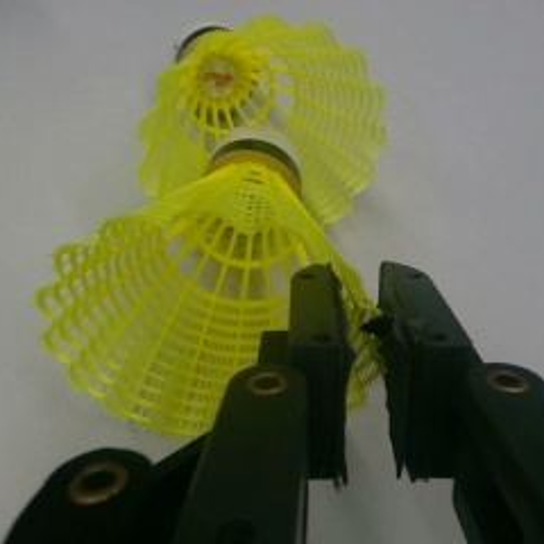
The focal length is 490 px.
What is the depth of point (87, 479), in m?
0.06
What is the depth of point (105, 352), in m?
0.10
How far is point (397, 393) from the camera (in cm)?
7.8
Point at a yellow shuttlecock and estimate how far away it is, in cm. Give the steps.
Position in the image: (166, 298)
Edge pixels: (93, 393), (334, 254)
Apparent span = sqrt((334 - 93)**2 + (393 - 254)**2) = 278 px
Physical span ~ 5.8 cm
Depth = focal length * physical span / apparent span = 490 * 5.8 / 278 = 10.2 cm
